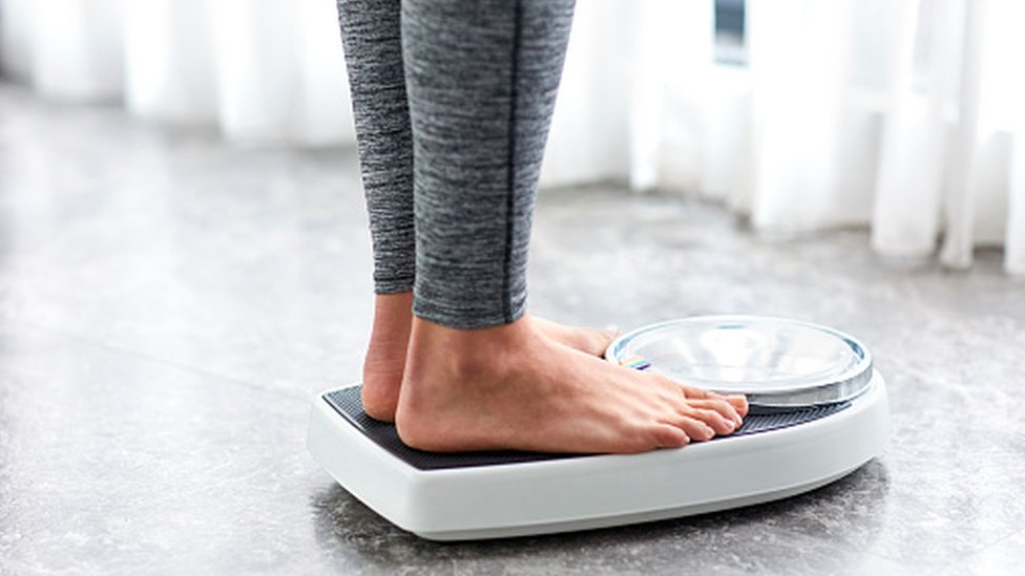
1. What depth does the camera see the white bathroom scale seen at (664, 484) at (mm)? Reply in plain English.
The camera sees the white bathroom scale seen at (664, 484) at a depth of 1564 mm.
